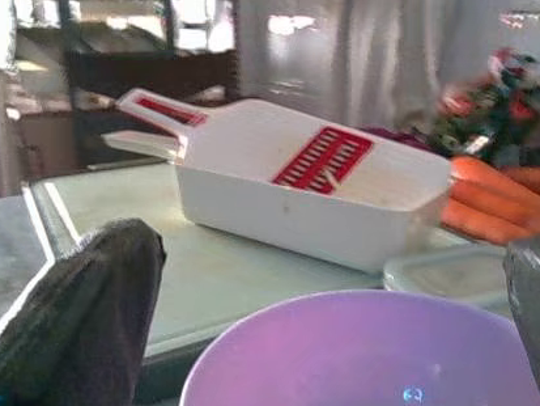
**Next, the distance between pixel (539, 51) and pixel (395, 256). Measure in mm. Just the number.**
445

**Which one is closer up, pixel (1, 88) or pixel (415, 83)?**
pixel (415, 83)

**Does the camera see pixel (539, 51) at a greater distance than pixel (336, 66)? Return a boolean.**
false

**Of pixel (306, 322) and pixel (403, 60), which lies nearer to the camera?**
pixel (306, 322)

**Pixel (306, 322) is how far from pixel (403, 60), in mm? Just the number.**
723

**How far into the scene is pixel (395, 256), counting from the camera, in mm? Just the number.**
318

